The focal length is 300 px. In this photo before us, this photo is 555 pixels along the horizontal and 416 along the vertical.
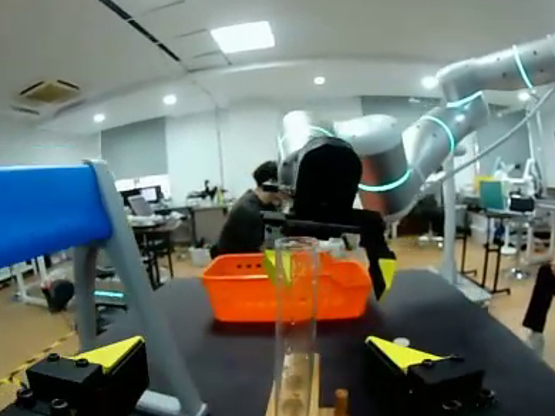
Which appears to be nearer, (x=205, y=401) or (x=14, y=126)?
(x=205, y=401)

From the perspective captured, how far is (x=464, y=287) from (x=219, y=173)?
442.9 centimetres

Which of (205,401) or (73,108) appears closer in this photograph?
(205,401)

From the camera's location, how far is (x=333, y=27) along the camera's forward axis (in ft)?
9.230

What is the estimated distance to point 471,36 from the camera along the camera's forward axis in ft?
8.347

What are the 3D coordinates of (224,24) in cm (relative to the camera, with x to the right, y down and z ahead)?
(-48.8, -184.0, 259.2)

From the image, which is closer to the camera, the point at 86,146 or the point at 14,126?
the point at 14,126

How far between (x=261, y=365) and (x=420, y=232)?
5.103 metres

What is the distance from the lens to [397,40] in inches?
119.50

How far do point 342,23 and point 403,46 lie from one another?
100.2cm

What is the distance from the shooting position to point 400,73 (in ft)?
12.927

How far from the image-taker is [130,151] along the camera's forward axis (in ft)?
18.159

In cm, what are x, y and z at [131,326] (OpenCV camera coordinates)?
(-26.1, 21.2, 46.9)

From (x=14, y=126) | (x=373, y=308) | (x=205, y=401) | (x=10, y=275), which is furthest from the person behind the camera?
(x=14, y=126)

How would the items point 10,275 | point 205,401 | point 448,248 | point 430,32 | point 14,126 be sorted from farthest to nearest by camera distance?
1. point 14,126
2. point 10,275
3. point 430,32
4. point 448,248
5. point 205,401

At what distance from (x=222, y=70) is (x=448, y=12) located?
2.836 metres

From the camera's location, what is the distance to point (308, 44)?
3273mm

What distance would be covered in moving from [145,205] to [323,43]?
2712 mm

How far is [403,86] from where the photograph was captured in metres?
4.515

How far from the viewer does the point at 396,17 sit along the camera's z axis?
2498mm

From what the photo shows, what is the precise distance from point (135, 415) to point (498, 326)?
1.769 feet

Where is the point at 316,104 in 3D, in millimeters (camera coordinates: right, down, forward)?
(727, -1873, 5247)

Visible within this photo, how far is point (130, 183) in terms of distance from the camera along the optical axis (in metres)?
5.571
